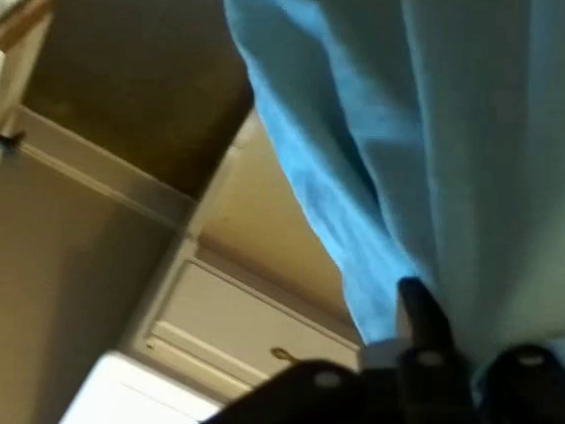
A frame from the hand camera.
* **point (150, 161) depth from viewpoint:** 142.2cm
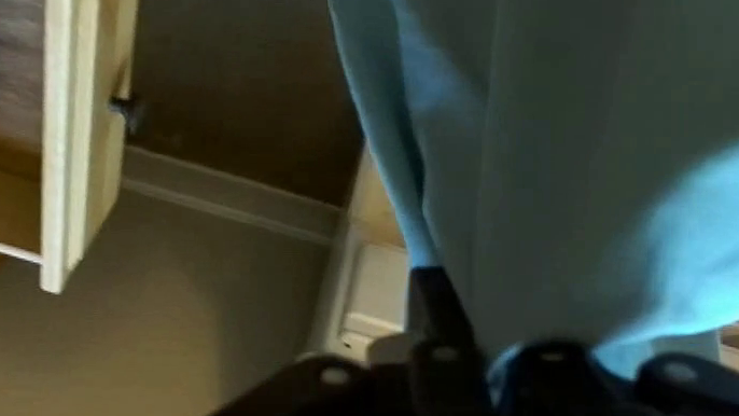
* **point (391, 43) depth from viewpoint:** 16.3cm
